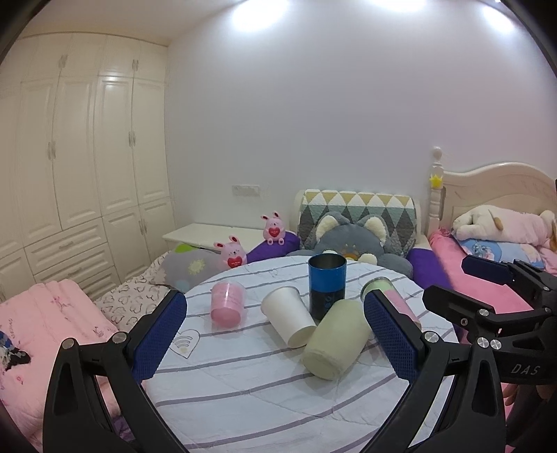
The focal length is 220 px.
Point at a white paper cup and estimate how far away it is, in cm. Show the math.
Location: (283, 305)
Edges: (274, 328), (305, 305)
Span in the image = sqrt((305 - 274)^2 + (328 - 305)^2) = 39 px
Actual span ≈ 5.9 cm
Distance from the camera = focal length * actual span / span in the image = 220 * 5.9 / 39 = 33.3 cm
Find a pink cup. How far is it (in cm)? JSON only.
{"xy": [227, 294], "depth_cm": 35.2}
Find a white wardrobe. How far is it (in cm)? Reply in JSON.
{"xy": [117, 206], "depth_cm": 146.8}
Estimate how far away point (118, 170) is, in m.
1.435
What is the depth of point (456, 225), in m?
0.845
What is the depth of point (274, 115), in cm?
130.0
